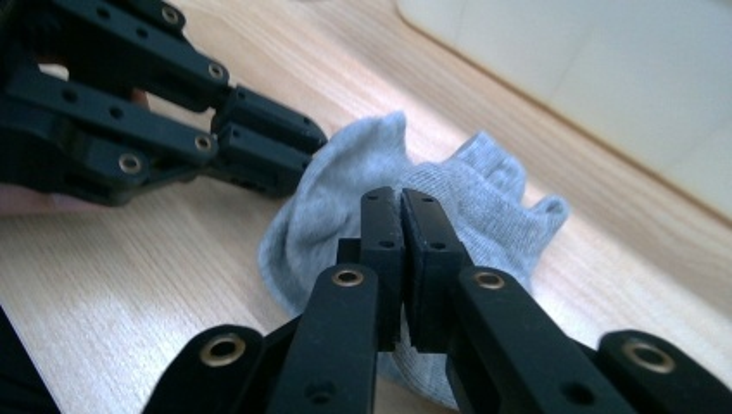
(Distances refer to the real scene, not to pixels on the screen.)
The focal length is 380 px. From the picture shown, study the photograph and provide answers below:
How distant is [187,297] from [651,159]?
7.69 inches

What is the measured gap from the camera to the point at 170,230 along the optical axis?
0.146m

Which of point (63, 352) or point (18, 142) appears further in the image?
point (63, 352)

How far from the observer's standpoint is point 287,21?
214 mm

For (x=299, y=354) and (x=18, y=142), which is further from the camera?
(x=18, y=142)

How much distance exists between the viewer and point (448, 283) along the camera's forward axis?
0.072 m

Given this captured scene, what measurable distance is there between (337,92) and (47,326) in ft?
0.489

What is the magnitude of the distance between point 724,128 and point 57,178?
21.2 centimetres

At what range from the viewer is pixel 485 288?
0.212 ft

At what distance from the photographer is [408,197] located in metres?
0.092

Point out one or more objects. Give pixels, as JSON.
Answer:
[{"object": "sock", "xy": [492, 185]}]

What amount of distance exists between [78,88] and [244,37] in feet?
0.420

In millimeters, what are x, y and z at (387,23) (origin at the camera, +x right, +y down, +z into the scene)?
(13, -106, 217)

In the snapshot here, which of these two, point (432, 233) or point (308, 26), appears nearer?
point (432, 233)

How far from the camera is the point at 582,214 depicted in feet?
0.514

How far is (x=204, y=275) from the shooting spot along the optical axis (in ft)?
0.452

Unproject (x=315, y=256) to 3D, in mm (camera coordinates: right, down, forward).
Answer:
(-14, 14, 105)

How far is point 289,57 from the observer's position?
0.199 metres
